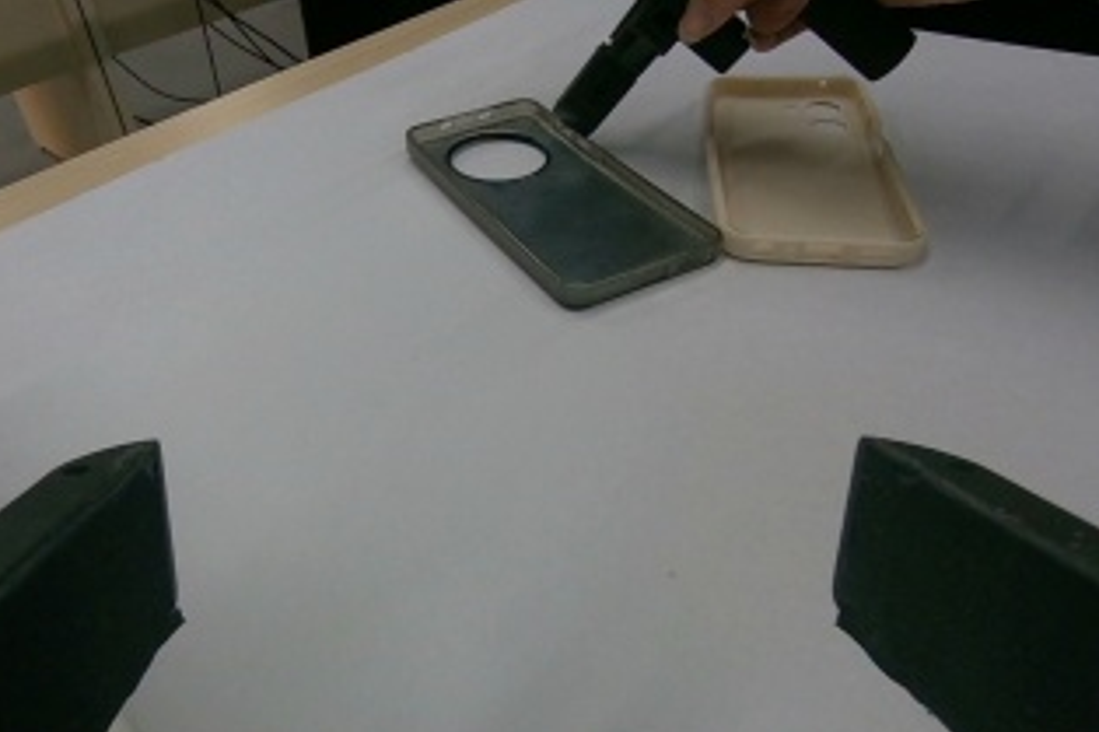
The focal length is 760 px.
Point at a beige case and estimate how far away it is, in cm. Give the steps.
Location: (813, 204)
Opposite edges: (712, 171), (897, 171)
Apparent size = 897 − 712 = 185 px
Actual size ≈ 8.3 cm
Distance = focal length × actual size / apparent size = 760 × 8.3 / 185 = 34.1 cm
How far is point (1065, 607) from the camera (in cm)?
6.5
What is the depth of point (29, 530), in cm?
7.1
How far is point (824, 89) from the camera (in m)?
0.412
